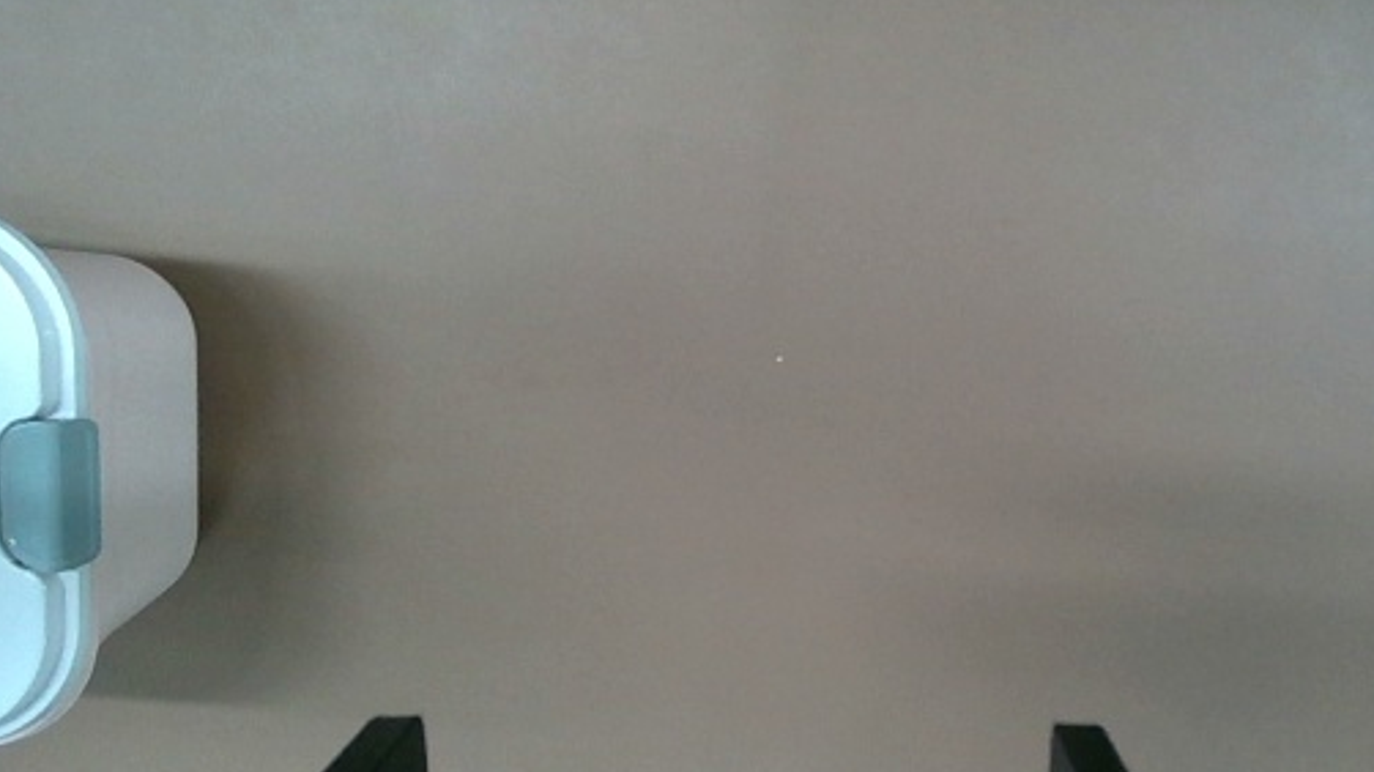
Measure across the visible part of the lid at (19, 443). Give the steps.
Physical size: about 22.3 cm
Edge pixels: (19, 236), (19, 735)
Apparent size = 735 - 236 = 499 px
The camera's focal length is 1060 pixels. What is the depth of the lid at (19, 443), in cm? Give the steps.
Depth = focal length * physical size / apparent size = 1060 * 22.3 / 499 = 47.4 cm
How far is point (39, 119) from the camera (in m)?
0.570
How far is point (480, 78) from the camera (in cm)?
56.8
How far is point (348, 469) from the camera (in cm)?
59.9
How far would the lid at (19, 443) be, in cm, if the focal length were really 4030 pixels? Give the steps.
Depth = focal length * physical size / apparent size = 4030 * 22.3 / 499 = 180.1 cm
